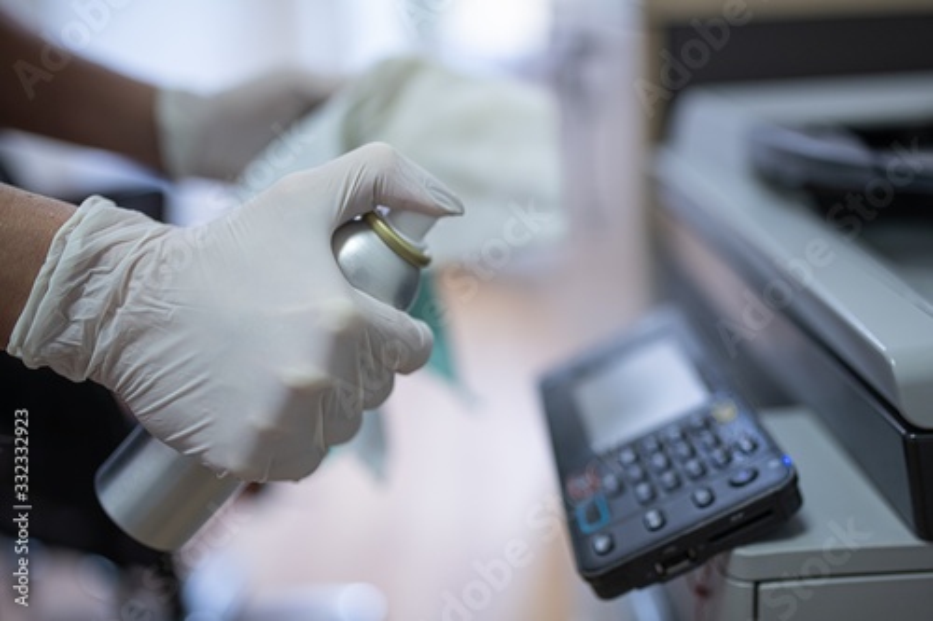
how far apart the silver aerosol can at pixel (193,487) and the white latex glove at pixel (236,316)
a) 13 cm
b) 8 cm
=> b) 8 cm
how far apart point (202,372) and point (295,368)
a) 1 cm
b) 2 cm
c) 4 cm
=> c) 4 cm
Estimate how far from the lens the silver aerosol can at pixel (193,487) is.
a) 14 cm
b) 29 cm
c) 58 cm
=> c) 58 cm
How far is point (295,368) from where the picture was taken?
a) 78 cm
b) 54 cm
c) 115 cm
=> b) 54 cm
Give me the range from the camera to the white latex glove at pixel (236,316).
a) 26 cm
b) 55 cm
c) 117 cm
=> b) 55 cm
I need to know: is point (359,209) over 120 cm from the camera?
a) No
b) Yes
=> a) No
